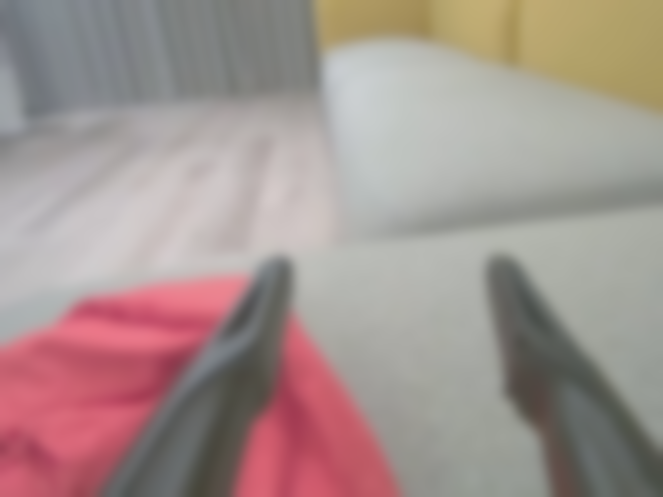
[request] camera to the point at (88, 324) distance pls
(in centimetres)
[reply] 22.5
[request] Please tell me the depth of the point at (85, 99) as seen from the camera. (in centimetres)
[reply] 348.3
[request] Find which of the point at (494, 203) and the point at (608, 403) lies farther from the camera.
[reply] point at (494, 203)
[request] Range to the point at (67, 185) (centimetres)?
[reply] 194.3
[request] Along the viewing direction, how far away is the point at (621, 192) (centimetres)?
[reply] 56.0
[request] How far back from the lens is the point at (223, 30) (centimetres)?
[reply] 333.7
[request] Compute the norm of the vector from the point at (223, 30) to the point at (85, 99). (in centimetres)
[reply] 105.9
